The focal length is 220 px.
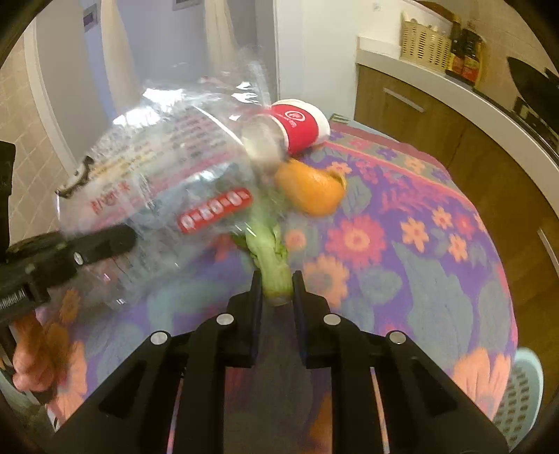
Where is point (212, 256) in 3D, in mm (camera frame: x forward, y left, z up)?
(160, 51, -23)

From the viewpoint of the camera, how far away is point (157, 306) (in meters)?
0.135

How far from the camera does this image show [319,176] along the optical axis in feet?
0.526

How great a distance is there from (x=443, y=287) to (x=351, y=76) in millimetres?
641

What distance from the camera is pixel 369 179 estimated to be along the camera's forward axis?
0.205 meters

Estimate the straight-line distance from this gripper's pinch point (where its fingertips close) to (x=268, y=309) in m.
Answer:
0.019

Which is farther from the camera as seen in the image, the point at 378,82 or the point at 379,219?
the point at 378,82

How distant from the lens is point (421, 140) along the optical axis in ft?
1.238

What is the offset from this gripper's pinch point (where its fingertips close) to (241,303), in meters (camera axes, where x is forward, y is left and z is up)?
(-0.039, 0.017, 0.003)

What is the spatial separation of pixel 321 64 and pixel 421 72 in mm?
292

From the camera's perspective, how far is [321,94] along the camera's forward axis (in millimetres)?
547

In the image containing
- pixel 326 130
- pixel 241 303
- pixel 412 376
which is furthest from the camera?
pixel 326 130

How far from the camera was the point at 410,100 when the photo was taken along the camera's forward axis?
0.359 meters

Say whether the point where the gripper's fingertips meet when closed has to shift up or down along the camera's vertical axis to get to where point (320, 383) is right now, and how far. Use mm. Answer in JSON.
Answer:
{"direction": "down", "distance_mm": 54}

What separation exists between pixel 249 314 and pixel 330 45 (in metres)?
0.658

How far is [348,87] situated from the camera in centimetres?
53.9

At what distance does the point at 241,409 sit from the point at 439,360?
13.0cm

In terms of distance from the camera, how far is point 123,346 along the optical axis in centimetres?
11.2

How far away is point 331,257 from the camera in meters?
0.153

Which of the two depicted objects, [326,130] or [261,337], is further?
[326,130]

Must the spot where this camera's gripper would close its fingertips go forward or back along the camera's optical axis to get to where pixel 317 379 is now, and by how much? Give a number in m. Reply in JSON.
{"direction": "back", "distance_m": 0.028}

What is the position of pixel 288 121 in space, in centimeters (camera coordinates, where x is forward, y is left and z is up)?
(17.9, -0.9, 9.6)

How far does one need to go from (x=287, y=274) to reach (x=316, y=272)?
1.43 inches

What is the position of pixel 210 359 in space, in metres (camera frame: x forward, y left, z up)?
(0.058, 0.022, -0.043)

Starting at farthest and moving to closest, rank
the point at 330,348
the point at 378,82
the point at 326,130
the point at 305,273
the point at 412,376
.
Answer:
the point at 378,82
the point at 326,130
the point at 305,273
the point at 330,348
the point at 412,376

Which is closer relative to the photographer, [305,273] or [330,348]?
[330,348]

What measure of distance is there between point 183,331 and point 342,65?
27.42 inches
